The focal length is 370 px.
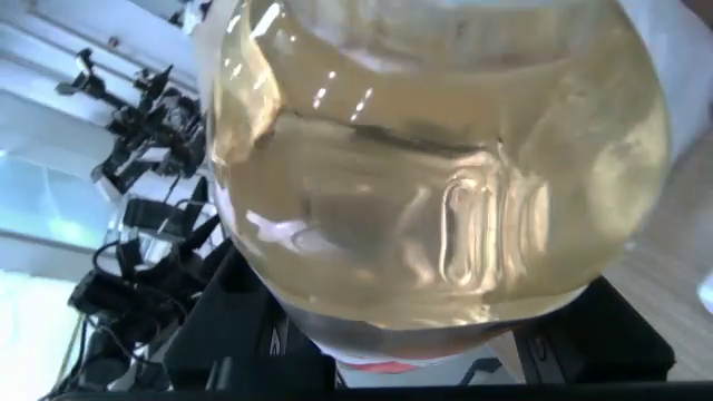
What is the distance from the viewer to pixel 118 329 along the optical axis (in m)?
0.468

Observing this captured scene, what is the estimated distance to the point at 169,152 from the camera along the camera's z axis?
1.393 metres

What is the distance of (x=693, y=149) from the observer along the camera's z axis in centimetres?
28.3

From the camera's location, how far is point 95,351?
0.460m

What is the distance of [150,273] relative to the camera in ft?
1.668

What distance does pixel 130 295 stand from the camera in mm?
477

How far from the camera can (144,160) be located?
4.442 feet

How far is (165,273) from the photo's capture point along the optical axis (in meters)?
0.515

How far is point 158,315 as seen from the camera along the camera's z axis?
1.597 ft
